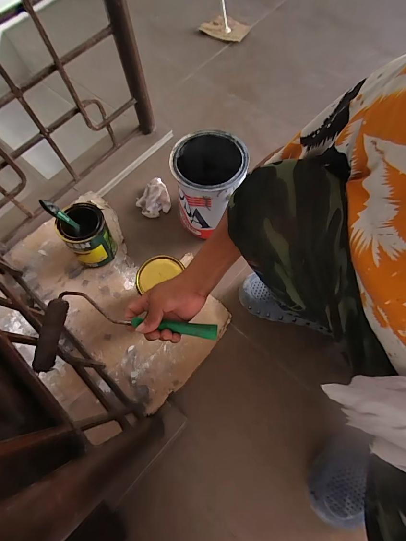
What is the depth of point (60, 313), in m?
0.44
